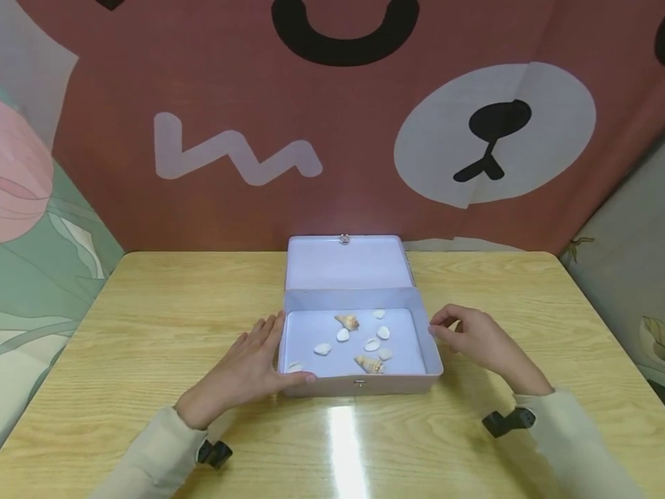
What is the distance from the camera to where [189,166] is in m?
0.572

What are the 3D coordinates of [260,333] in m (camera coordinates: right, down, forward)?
(-0.114, 0.147, 0.519)

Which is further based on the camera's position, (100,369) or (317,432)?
(100,369)

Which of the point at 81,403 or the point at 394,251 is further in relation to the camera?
the point at 394,251

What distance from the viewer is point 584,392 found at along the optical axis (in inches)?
21.14

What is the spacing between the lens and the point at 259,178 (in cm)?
59.5

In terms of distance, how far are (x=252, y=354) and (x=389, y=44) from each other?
0.504m

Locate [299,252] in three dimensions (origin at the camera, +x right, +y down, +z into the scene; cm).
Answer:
(-6.9, 0.7, 68.5)

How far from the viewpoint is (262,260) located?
0.724m

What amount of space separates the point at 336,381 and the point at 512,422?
23.2cm

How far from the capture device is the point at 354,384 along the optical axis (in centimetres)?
48.6

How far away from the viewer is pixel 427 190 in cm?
63.0

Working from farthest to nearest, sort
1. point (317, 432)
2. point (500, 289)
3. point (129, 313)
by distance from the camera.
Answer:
point (500, 289), point (129, 313), point (317, 432)

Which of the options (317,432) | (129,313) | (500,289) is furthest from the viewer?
(500,289)

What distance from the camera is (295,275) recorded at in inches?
24.77

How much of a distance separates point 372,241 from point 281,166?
0.274 metres

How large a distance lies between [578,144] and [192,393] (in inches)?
28.63

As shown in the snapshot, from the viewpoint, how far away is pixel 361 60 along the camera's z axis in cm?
45.1

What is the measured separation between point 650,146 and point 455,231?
1.154 feet

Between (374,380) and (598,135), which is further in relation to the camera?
(598,135)

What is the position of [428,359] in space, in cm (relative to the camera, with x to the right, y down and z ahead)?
(16.6, 21.2, 56.4)

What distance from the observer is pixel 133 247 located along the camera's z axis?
744 mm

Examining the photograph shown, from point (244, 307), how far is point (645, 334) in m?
0.720
